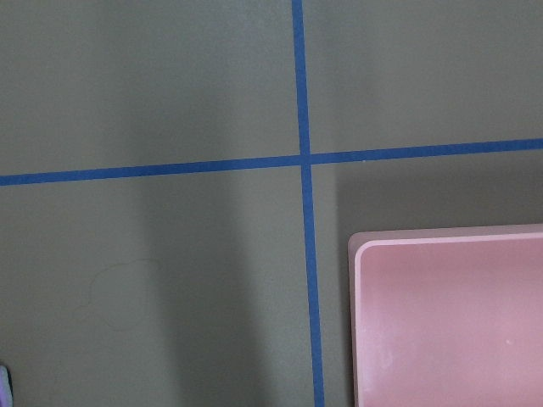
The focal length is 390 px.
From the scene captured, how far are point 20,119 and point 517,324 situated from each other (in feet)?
1.764

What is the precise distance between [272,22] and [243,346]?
0.324 meters

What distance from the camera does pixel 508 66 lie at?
0.371m

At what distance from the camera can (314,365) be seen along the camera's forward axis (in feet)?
1.310

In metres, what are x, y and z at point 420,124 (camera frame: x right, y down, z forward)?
(0.143, -0.075, 0.379)

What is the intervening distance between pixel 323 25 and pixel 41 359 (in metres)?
0.449

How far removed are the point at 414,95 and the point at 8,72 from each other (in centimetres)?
40.5

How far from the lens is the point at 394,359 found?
393mm

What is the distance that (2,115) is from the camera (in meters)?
0.399

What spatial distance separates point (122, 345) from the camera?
1.339 ft

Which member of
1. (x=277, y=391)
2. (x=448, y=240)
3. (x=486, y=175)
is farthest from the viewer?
(x=277, y=391)

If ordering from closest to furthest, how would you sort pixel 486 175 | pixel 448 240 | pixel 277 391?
pixel 448 240 < pixel 486 175 < pixel 277 391

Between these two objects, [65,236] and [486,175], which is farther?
[65,236]

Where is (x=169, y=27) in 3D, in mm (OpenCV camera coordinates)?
(-101, -172, 385)

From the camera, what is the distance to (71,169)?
1.309 ft

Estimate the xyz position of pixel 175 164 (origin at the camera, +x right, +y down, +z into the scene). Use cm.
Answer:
(-9.8, -3.8, 39.3)

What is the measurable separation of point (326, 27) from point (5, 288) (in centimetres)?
42.3

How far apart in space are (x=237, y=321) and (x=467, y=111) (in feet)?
1.005

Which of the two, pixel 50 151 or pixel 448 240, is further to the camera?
pixel 50 151

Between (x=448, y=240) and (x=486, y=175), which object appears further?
(x=486, y=175)

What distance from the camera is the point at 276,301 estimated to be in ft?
1.302

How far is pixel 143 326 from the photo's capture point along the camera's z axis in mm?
406

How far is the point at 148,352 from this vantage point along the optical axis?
0.407m
